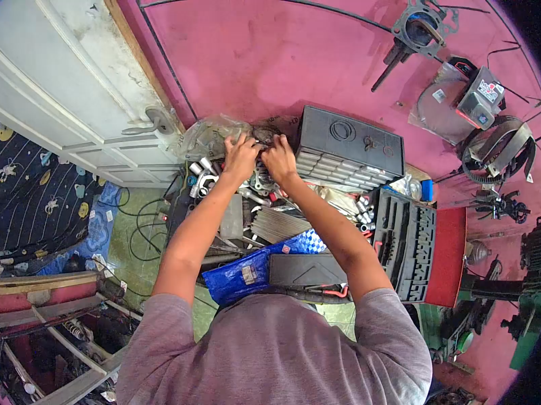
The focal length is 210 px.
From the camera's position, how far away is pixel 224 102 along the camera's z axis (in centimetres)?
57.9

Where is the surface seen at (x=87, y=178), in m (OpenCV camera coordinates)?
(-1.367, -0.185, 1.111)

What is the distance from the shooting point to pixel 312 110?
0.47m

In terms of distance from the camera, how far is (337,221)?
396 mm

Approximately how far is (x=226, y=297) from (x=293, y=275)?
198mm

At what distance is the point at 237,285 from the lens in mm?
547

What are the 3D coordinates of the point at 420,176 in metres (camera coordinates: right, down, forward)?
(0.604, -0.102, 0.667)

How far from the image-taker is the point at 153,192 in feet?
4.53

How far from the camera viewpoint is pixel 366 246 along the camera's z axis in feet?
1.12

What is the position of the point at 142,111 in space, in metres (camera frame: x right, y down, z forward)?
(-0.352, -0.259, 0.462)

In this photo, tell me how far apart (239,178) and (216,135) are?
23.5 cm

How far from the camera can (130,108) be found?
443 mm

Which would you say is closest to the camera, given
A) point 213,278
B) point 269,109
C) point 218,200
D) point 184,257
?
point 184,257

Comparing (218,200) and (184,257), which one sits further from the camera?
(218,200)

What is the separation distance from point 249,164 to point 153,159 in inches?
23.89

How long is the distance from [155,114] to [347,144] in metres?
0.51

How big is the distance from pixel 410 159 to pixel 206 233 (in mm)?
738

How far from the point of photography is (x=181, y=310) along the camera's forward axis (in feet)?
0.82

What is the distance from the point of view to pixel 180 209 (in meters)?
0.60

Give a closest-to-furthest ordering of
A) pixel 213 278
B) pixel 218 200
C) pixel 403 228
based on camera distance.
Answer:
pixel 218 200
pixel 213 278
pixel 403 228

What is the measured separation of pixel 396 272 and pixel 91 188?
200.9cm

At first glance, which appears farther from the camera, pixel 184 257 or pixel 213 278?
pixel 213 278
